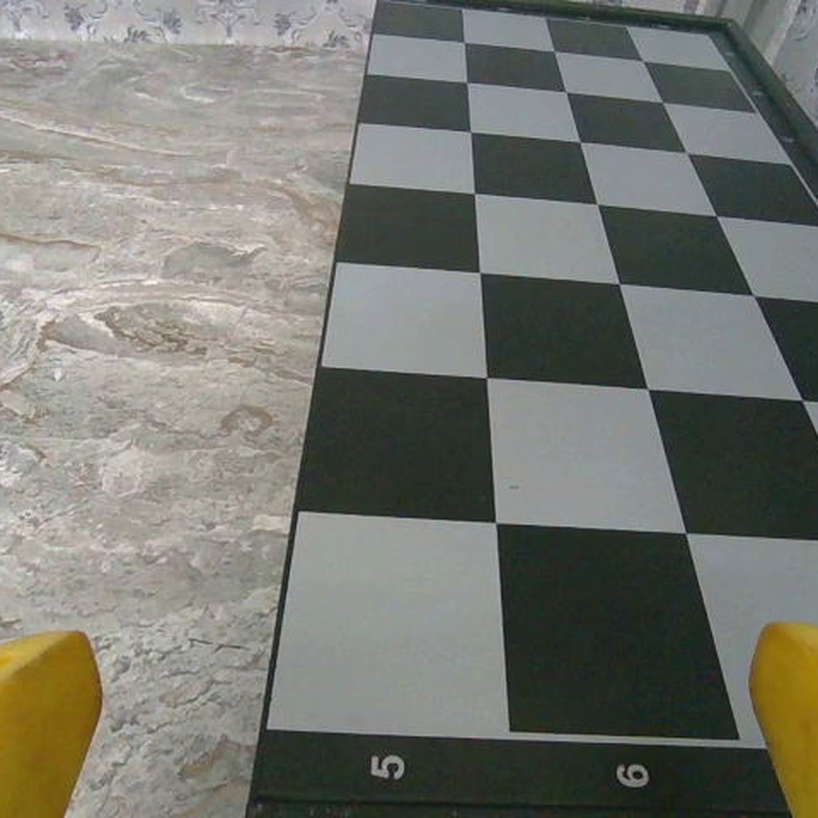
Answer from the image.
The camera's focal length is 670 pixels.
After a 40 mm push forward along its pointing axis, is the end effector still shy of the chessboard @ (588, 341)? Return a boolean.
True

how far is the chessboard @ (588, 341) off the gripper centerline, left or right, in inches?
From here, 1.7 in right.

